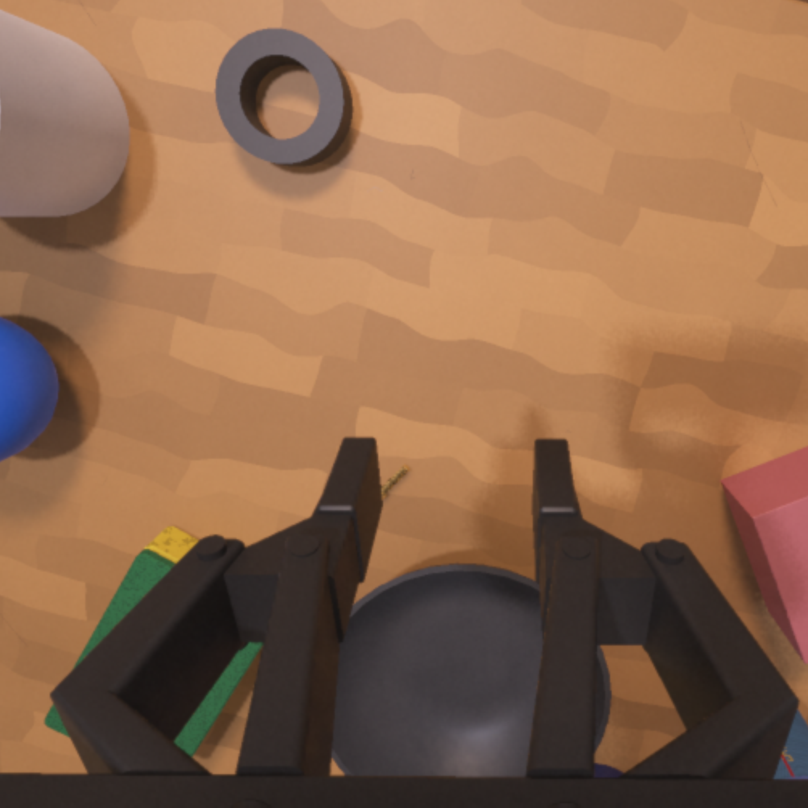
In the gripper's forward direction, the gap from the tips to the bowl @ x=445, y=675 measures 115mm.
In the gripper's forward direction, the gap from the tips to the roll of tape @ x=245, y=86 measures 183mm.
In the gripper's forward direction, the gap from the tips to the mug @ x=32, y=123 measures 129mm.
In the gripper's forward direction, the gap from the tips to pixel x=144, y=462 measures 148mm.
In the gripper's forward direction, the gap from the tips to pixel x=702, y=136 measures 195mm.
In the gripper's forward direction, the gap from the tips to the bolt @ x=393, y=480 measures 144mm.
